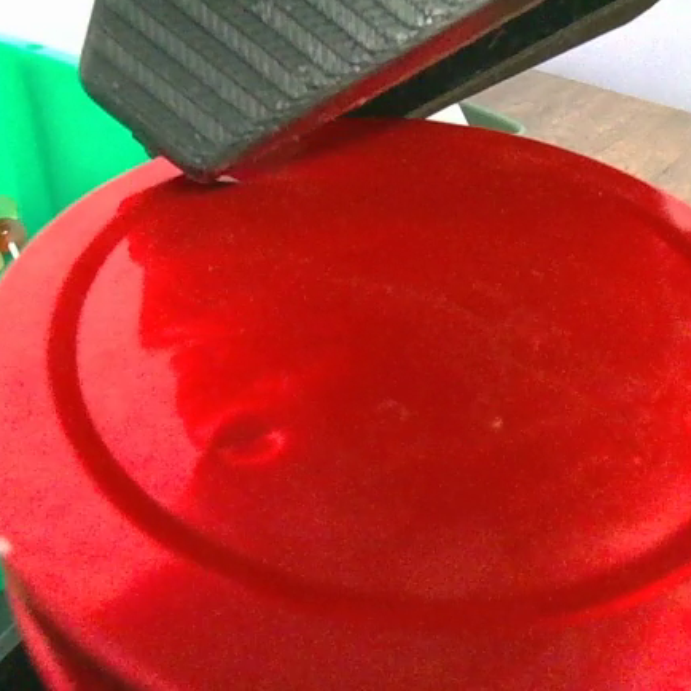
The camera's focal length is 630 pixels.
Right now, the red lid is 2.3 inches from the gripper tips.
